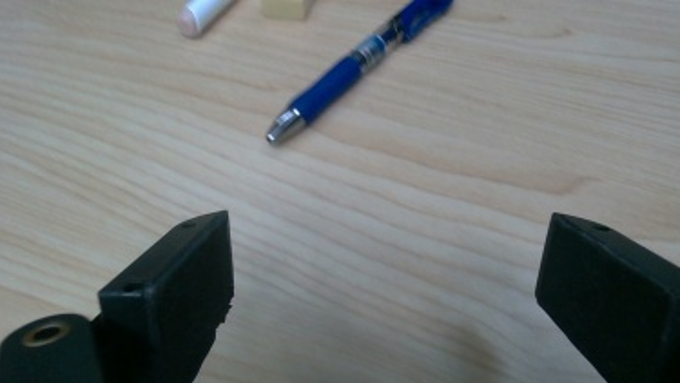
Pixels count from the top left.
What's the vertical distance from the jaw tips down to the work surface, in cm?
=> 2.1
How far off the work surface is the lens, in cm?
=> 11.9
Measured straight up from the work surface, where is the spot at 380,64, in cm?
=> 0.0
